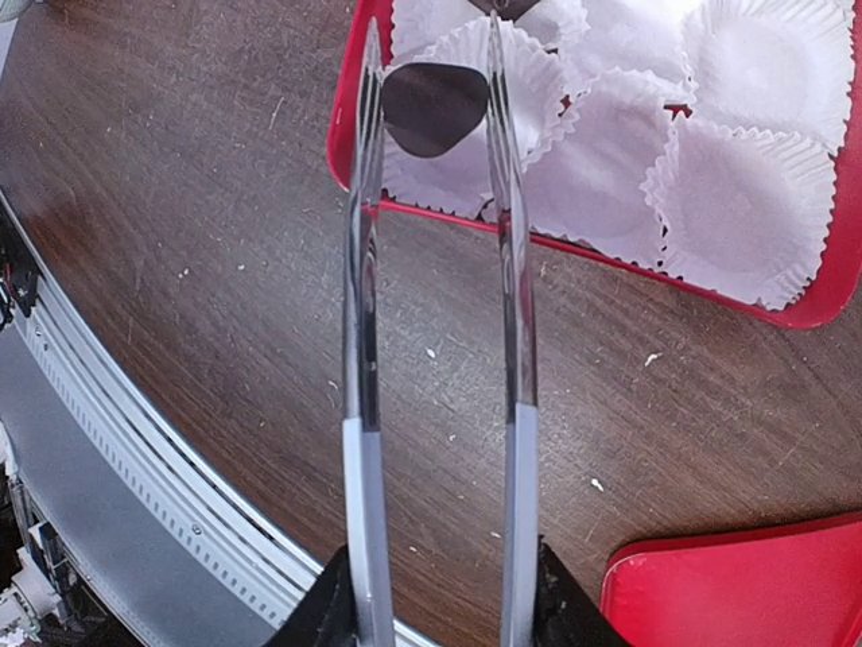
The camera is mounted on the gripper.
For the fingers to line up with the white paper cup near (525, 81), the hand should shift 1.2 inches to the right.
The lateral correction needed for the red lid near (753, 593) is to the right.
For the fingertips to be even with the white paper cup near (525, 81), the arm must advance 4.5 inches.
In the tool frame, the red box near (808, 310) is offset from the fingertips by 4.8 inches to the right, 1.7 inches up and 1.9 inches forward.
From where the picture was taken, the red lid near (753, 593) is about 7.4 inches away.
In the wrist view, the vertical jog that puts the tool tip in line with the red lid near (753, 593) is 5.2 inches down.
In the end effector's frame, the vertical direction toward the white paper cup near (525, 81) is up.
